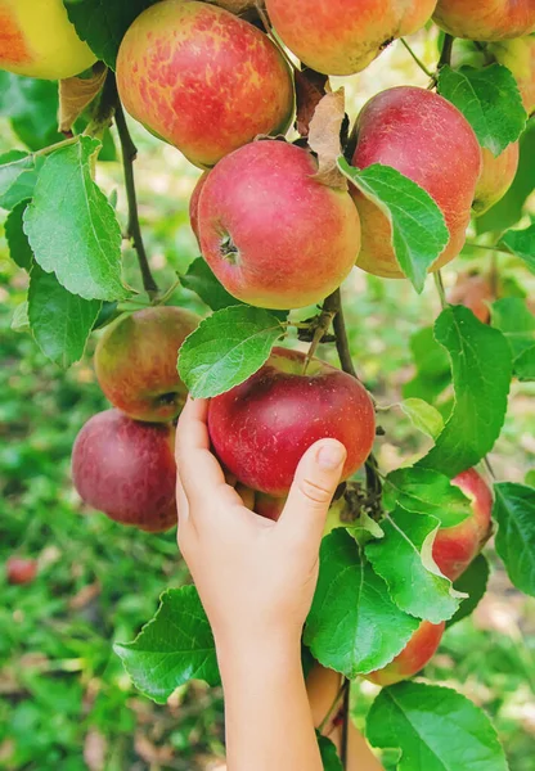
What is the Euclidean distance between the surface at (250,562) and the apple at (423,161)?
178 mm
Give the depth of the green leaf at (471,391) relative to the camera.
582 mm
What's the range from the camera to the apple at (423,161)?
475 mm
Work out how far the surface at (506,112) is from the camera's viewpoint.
517 mm
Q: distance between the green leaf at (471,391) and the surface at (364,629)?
126 mm
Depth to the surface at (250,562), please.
521 mm
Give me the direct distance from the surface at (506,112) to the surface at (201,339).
157 mm
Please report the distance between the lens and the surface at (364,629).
525 mm
